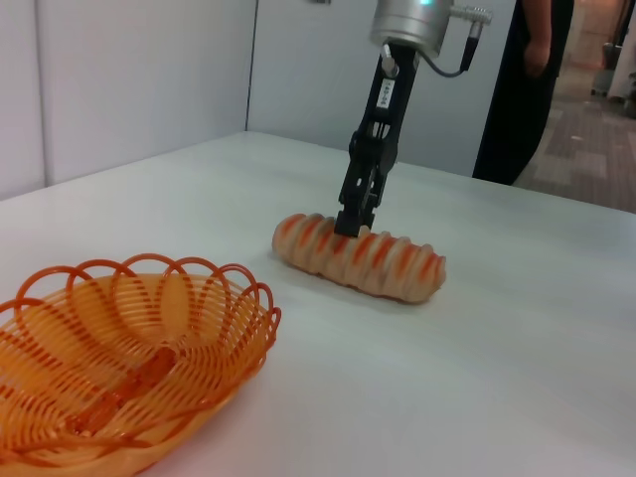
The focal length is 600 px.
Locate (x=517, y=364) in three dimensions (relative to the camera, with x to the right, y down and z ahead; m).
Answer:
(0.144, 0.086, 0.426)

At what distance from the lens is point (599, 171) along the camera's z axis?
2995 mm

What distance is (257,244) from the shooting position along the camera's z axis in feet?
1.838

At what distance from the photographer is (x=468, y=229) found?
0.674 m

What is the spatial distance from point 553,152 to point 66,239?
3.137 m

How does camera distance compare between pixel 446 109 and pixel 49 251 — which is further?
pixel 446 109

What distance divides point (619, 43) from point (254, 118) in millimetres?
4389

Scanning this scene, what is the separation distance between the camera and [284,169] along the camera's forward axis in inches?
31.60

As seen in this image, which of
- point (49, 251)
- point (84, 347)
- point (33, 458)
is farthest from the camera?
point (49, 251)

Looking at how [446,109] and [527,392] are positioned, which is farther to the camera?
[446,109]

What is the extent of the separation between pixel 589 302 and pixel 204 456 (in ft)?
1.242

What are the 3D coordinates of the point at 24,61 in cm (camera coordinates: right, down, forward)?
(-26.3, -16.6, 56.1)

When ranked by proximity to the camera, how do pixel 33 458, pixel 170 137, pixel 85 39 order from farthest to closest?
1. pixel 170 137
2. pixel 85 39
3. pixel 33 458

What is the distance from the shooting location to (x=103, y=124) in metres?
0.680

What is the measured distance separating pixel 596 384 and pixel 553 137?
3.490 metres

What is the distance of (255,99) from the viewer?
0.997 m

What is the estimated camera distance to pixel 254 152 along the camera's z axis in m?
0.864

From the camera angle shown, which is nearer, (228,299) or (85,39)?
(228,299)

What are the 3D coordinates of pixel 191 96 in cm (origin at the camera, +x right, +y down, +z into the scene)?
(-16.3, -19.6, 82.5)

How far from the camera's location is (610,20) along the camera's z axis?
14.604ft

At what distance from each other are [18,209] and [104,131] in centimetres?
15.5

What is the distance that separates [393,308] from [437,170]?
1.533 feet

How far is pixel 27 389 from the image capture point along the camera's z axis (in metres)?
0.320
